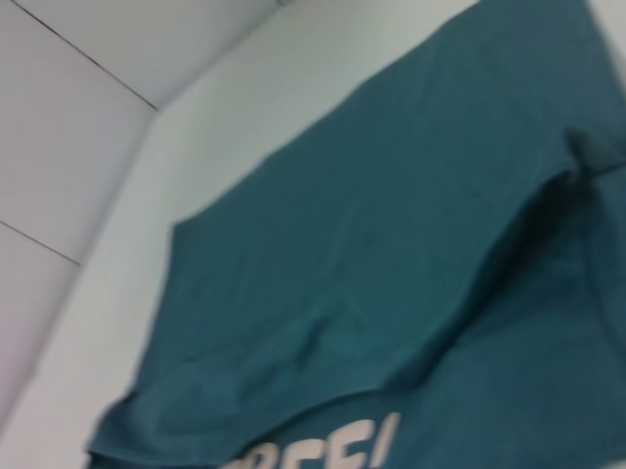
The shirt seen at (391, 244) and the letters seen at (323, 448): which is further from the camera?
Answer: That's the shirt.
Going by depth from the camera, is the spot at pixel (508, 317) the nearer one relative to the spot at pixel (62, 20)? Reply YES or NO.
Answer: YES
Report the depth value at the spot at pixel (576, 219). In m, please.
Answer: I'd estimate 0.332 m.
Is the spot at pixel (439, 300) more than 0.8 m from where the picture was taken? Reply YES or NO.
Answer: NO
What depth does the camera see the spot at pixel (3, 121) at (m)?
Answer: About 0.996 m from the camera.
